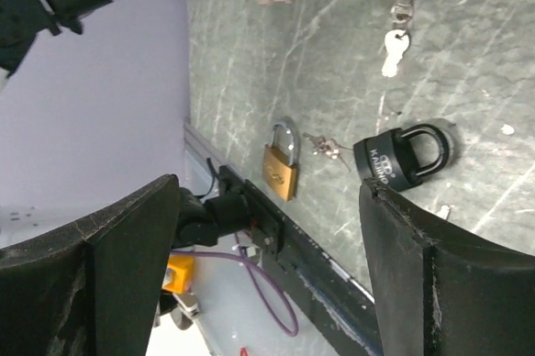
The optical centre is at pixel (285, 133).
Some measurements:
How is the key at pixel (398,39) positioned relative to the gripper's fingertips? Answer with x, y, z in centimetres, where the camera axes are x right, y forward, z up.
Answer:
(10.3, 19.1, 9.9)
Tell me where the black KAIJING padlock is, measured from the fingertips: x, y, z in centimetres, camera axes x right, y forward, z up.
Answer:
(9.1, 19.3, 0.1)
